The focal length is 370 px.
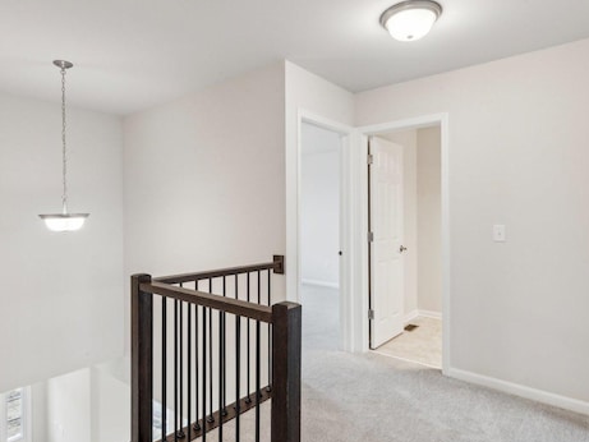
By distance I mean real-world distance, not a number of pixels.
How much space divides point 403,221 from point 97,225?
3.46m

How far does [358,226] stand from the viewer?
3.42 m

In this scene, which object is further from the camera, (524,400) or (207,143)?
(207,143)

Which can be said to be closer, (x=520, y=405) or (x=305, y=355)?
(x=520, y=405)

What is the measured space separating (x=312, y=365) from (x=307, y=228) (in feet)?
14.9

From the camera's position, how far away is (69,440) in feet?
19.6

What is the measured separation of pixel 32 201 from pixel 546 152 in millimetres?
4497

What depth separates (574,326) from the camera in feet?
7.94

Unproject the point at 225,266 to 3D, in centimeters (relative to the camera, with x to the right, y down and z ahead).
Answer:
(-61, 40, 322)

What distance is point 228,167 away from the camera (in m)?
3.17

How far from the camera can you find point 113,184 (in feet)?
13.9

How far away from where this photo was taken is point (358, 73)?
2987 mm

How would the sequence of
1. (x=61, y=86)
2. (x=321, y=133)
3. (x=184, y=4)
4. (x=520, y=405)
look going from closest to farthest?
(x=184, y=4) → (x=520, y=405) → (x=61, y=86) → (x=321, y=133)

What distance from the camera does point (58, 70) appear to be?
2.92 meters

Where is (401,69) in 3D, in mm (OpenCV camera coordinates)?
(838, -1190, 2905)

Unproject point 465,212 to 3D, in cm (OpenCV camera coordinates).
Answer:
(131, -7, 286)

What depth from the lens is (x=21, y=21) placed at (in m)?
2.16

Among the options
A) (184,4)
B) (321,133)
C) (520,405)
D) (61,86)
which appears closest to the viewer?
(184,4)

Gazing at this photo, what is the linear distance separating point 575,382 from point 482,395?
561mm

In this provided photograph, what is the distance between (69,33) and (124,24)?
0.41 metres

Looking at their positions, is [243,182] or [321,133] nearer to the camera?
[243,182]

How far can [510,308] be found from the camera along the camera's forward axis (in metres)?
2.65

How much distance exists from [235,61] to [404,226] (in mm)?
2607
